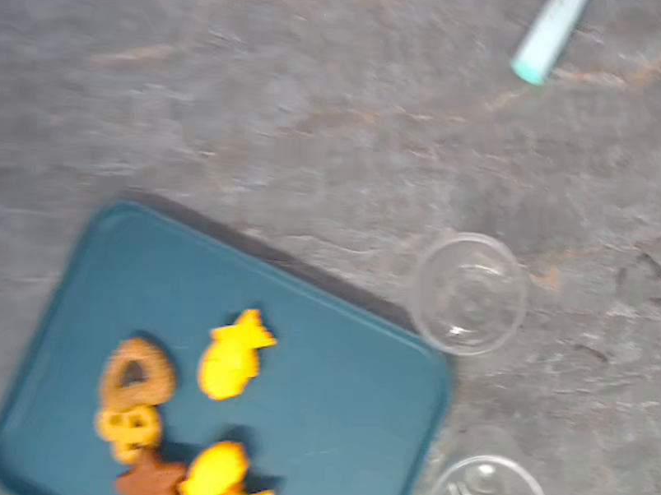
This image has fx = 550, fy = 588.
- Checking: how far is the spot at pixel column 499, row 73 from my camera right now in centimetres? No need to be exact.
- 43 centimetres.
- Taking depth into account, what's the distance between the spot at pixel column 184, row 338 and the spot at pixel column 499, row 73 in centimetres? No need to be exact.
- 31 centimetres.
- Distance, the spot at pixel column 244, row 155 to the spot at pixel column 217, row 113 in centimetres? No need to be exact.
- 4 centimetres.
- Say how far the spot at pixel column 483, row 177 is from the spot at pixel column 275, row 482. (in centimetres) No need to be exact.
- 27 centimetres.
